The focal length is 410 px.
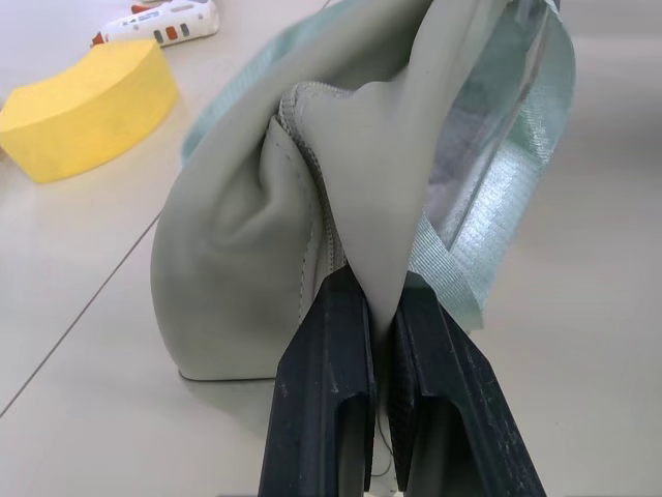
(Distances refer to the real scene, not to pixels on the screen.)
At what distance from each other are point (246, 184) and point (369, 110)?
0.112 ft

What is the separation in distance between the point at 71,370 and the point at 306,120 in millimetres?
200

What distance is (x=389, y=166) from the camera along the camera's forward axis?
0.248ft

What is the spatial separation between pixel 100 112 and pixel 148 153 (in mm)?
41

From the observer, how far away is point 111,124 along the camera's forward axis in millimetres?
289

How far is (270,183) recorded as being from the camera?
0.095 metres

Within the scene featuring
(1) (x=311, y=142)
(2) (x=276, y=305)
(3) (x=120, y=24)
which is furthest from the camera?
(3) (x=120, y=24)

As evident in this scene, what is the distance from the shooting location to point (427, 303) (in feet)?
0.235

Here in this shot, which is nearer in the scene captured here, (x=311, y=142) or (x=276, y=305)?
(x=311, y=142)

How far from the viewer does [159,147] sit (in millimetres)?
307

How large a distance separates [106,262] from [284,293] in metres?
0.190

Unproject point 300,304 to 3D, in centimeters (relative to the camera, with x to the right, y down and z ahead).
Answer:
(-0.8, 1.4, 10.9)

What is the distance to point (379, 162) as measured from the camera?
77 mm

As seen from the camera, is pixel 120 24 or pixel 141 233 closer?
pixel 141 233

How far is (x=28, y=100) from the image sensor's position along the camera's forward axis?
0.890ft

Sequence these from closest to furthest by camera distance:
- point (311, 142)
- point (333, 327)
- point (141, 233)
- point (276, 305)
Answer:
point (333, 327), point (311, 142), point (276, 305), point (141, 233)

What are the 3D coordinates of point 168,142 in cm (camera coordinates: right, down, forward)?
(-12.5, -8.3, 30.9)

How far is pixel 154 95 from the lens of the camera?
1.013 ft

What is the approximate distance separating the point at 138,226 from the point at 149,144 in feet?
0.265

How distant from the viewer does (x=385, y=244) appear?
7.1cm

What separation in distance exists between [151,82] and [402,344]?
1.028 feet

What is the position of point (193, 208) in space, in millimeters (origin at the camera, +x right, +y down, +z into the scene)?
(-32, -10, 95)
